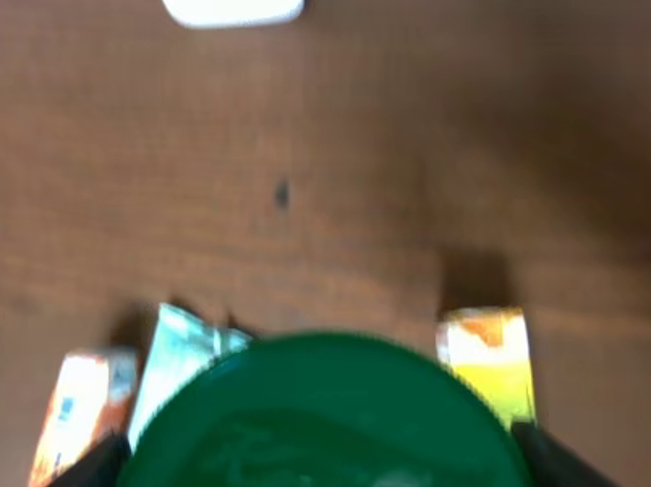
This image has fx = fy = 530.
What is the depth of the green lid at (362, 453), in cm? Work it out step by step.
True span ≈ 5.9 cm
Endpoints: (135, 453), (519, 453)
Span in pixels = 519 - 135 = 384 px
Depth = focal length · true span / span in pixels = 530 · 5.9 / 384 = 8.1 cm
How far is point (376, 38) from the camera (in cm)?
33.5
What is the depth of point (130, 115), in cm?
34.5
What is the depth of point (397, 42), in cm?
33.4
